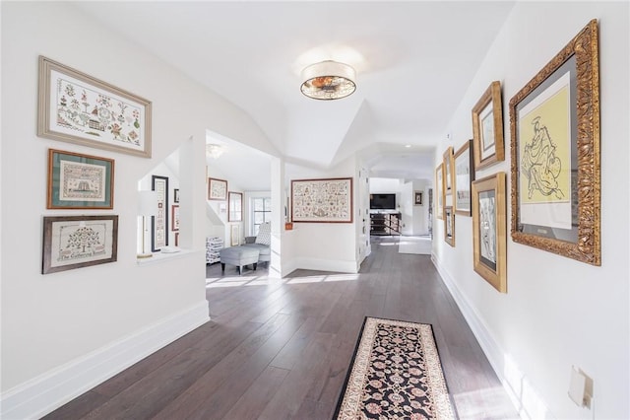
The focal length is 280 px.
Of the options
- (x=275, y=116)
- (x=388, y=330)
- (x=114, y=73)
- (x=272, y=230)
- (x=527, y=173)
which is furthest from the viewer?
(x=272, y=230)

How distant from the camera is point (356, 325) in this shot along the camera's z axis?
278 centimetres

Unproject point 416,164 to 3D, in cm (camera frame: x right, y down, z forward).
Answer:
(289, -130, 796)

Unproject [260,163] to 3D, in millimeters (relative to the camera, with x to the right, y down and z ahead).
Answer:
(-1208, -1034, 6195)

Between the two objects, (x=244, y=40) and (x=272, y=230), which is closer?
(x=244, y=40)

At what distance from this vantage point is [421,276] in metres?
4.75

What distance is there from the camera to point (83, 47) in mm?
1834

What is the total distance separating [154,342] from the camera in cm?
227

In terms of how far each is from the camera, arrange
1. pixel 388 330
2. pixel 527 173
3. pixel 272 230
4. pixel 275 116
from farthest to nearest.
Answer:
pixel 272 230 → pixel 275 116 → pixel 388 330 → pixel 527 173

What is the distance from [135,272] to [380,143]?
14.4 ft

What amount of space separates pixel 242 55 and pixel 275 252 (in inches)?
127

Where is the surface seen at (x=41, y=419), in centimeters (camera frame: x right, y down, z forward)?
(-152, 116, 156)

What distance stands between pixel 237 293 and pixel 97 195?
7.66ft

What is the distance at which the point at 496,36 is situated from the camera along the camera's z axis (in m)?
1.99

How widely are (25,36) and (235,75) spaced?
140 centimetres

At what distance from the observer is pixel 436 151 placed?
5.42 m

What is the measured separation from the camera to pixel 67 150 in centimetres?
176

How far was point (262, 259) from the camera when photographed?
18.2 ft

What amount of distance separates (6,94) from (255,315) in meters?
2.54

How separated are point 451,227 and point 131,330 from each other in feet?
11.7

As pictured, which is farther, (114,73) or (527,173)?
(114,73)

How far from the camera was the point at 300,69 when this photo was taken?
2.47m
